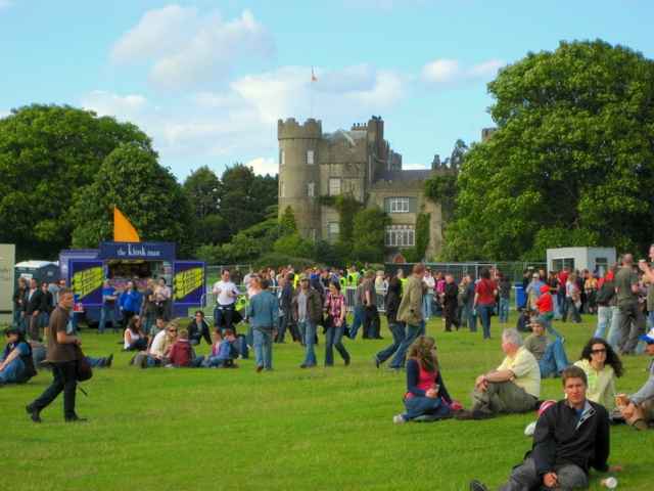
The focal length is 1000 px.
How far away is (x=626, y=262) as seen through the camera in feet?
62.5

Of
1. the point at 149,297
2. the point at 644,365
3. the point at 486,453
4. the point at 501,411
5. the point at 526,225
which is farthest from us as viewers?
the point at 526,225

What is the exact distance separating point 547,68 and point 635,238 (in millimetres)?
9609

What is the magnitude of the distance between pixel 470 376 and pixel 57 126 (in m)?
53.5

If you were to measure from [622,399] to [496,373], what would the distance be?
1.62 metres

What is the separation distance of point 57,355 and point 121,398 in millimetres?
3090

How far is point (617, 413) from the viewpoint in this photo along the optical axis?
37.0 feet

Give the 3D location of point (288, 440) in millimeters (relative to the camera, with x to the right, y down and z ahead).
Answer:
(-427, 2172, 11211)

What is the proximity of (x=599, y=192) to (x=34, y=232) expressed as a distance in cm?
3564

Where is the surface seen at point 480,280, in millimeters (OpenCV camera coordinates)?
(4012, 920, 26219)

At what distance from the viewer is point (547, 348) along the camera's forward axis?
616 inches

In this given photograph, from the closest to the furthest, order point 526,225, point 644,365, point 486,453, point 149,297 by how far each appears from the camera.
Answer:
point 486,453 < point 644,365 < point 149,297 < point 526,225

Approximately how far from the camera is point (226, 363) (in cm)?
1980

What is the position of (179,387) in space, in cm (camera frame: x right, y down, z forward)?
(-246, 236, 1677)

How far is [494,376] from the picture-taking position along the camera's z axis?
12.1m

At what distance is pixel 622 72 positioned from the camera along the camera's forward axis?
4875 centimetres

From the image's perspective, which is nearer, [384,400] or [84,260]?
[384,400]

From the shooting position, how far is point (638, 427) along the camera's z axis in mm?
10922

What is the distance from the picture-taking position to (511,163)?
4872cm

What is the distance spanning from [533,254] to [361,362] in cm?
3007

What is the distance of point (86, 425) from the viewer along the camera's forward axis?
12.8m

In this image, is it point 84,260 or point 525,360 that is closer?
point 525,360
